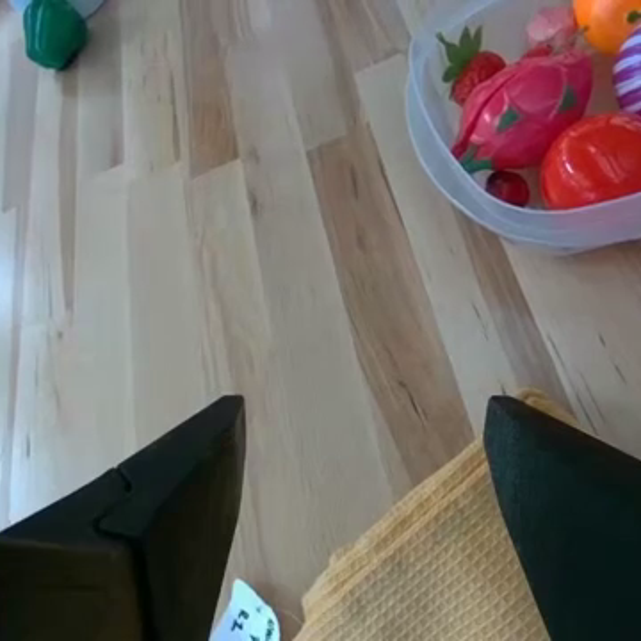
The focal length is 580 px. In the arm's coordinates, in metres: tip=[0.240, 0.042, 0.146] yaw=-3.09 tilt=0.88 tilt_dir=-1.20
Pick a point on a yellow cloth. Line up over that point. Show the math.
Yellow cloth: pixel (424, 581)
Where the gripper would land: (471, 519)
Error right in the image: about -0.021 m
Error up in the image: about -0.020 m
Image right, in the arm's axes = (cos(yaw), sin(yaw)) = (cos(-3.09), sin(-3.09)) = (-0.999, -0.052)
Image up, in the arm's axes = (-sin(yaw), cos(yaw)) = (0.052, -0.999)
Move = error right * image right + error up * image up = -0.021 * (-0.999, -0.052) + (-0.020) * (0.052, -0.999) = (0.020, 0.021) m
New position = tip + move = (0.240, 0.042) + (0.020, 0.021) = (0.260, 0.063) m
Length of the move = sqrt(0.020^2 + 0.021^2) = 0.029 m
Lined up to begin with (within 0.02 m)? 0.029 >= 0.02, so no
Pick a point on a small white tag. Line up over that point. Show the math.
Small white tag: pixel (255, 615)
Where the gripper would land: (471, 519)
Error right in the image: about -0.108 m
Error up in the image: about -0.030 m
Image right, in the arm's axes = (cos(yaw), sin(yaw)) = (cos(-3.09), sin(-3.09)) = (-0.999, -0.052)
Image up, in the arm's axes = (-sin(yaw), cos(yaw)) = (0.052, -0.999)
Move = error right * image right + error up * image up = -0.108 * (-0.999, -0.052) + (-0.030) * (0.052, -0.999) = (0.106, 0.036) m
New position = tip + move = (0.240, 0.042) + (0.106, 0.036) = (0.346, 0.078) m
Length of the move = sqrt(0.106^2 + 0.036^2) = 0.112 m
Lined up to begin with (within 0.02 m)? 0.112 >= 0.02, so no
